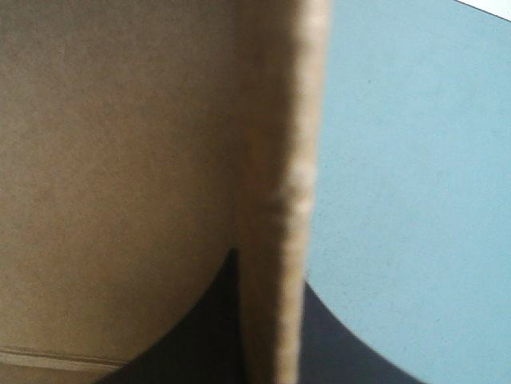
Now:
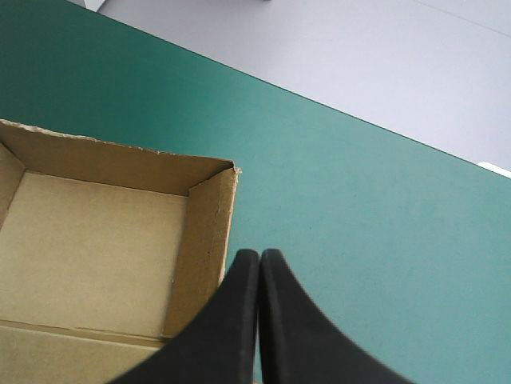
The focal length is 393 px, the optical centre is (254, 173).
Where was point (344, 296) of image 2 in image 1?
[353, 213]
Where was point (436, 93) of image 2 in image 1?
out of view
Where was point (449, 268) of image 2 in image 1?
[488, 168]
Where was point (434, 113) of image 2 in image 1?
out of view
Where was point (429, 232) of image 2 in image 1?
[464, 124]
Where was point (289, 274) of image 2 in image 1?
on the gripper
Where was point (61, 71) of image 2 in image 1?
out of view
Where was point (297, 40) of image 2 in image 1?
out of view
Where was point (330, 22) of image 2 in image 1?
out of view
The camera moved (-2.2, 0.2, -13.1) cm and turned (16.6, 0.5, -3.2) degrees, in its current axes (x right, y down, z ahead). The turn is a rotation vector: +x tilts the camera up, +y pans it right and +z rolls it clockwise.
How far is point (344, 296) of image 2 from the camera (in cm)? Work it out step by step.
Same point in image 1: (353, 213)
Lens distortion: small
Without the rotation = (353, 213) rotated by (-16.6, -0.5, 3.2) degrees = (351, 341)
Parallax in y = 341 - 296 = 45 px
Pixels from centre = 341 - 173 = 168 px
Depth = (focal length * move down - pixels from centre * move ahead) / parallax = (393 * 0.2 - 168 * (-13.1)) / 45 = (78.6 - (-2200.8)) / 45 = 2279.4 / 45 = 50.7 cm
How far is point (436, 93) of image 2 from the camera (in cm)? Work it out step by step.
Same point in image 1: out of view, so can't triangulate
Estimated depth ~ 160.2 cm
